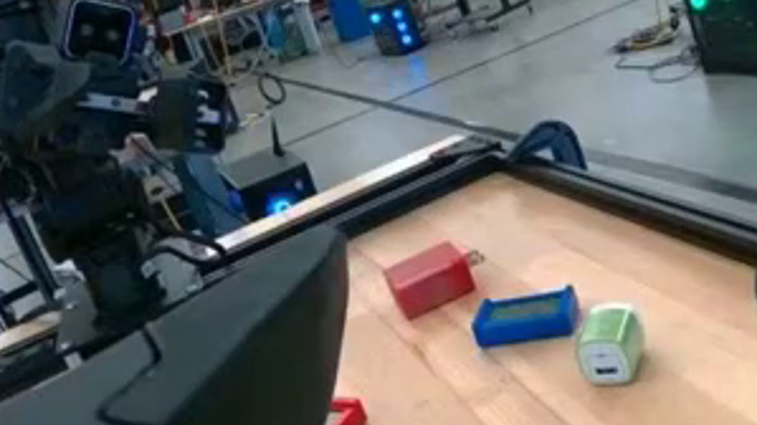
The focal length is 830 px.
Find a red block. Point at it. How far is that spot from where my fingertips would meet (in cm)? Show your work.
Where the fingertips would meet: at (564, 262), depth ≈ 10.9 cm
Red block: at (429, 279), depth ≈ 58.6 cm
Forward = object depth − fingertip depth = 58.6 − 10.9 = 47.7 cm
Right of the fingertips ≈ -5.0 cm
Down from the fingertips ≈ 9.4 cm
Total distance = √(forward² + right² + down²) = √(47.7² + (-5.0)² + 9.4²) = 48.9 cm
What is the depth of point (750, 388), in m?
0.398
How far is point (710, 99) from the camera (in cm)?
358.0
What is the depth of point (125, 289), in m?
0.702
